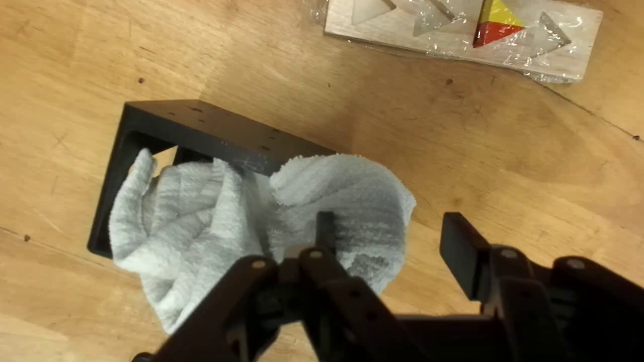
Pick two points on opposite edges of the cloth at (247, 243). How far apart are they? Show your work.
Actual size ≈ 14.0 cm
Endpoints: (109, 239), (405, 248)
Apparent size = √((405 − 109)² + (248 − 239)²) = 296 px
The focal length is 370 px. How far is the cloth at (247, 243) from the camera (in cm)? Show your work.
Depth = focal length × actual size ÷ apparent size = 370 × 14.0 ÷ 296 = 17.5 cm
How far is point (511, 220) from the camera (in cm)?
34.3
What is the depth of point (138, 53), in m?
0.287
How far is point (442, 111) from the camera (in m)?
0.315
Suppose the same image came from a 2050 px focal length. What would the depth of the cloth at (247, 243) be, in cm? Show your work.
Depth = focal length × actual size ÷ apparent size = 2050 × 14.0 ÷ 296 = 97.0 cm
